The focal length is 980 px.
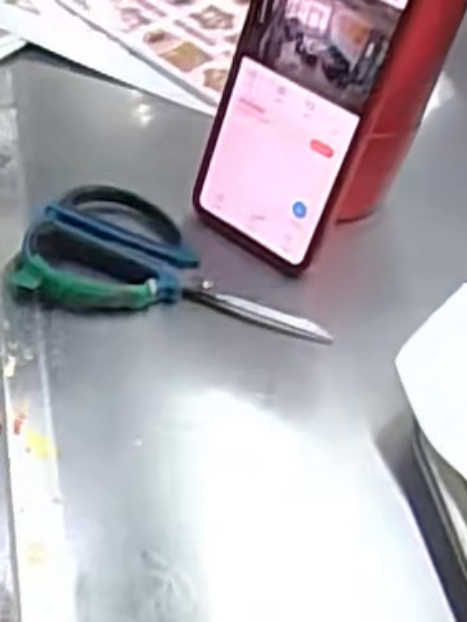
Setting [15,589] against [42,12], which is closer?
[15,589]

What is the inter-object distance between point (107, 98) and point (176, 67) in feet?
0.19

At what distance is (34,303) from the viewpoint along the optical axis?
1.626 feet

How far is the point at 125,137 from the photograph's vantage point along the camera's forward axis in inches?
24.94

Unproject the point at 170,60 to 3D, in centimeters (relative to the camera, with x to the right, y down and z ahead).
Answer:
(-4.5, -17.1, 68.7)

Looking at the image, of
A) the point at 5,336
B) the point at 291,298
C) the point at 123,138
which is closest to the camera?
the point at 5,336

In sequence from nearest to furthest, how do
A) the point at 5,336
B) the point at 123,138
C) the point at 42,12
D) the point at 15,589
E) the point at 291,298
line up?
the point at 15,589
the point at 5,336
the point at 291,298
the point at 123,138
the point at 42,12

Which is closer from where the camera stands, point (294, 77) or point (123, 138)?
point (294, 77)

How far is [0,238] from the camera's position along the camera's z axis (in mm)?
533

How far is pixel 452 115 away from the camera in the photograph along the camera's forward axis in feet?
2.28

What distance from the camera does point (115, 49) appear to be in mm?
678

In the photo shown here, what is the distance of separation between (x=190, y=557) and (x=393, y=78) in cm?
26.1

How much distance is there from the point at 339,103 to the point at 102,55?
0.23 m

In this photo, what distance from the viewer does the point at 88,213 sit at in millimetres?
545

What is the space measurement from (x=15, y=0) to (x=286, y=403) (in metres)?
0.39

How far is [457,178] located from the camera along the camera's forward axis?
65.4cm

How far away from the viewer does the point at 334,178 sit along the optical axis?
0.52 m

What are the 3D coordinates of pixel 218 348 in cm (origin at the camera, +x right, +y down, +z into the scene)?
(-0.8, 2.0, 50.7)

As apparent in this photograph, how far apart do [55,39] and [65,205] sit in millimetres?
188

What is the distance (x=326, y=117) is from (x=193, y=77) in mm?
191

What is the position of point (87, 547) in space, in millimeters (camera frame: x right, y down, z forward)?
(-63, 101, 410)

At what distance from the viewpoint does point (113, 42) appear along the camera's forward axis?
0.68 metres
